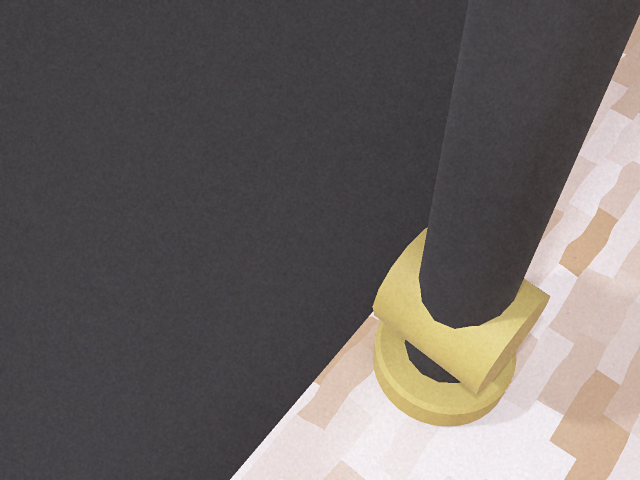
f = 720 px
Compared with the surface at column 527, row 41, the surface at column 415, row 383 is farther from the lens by 29.6 centimeters.
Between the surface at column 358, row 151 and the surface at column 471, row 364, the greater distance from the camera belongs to the surface at column 358, row 151.
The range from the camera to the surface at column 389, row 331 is 60.6 centimeters.
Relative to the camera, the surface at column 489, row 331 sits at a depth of 49.2 centimeters.
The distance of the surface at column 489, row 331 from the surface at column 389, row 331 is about 12.8 centimeters.
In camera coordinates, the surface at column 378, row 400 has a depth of 60.8 centimeters.
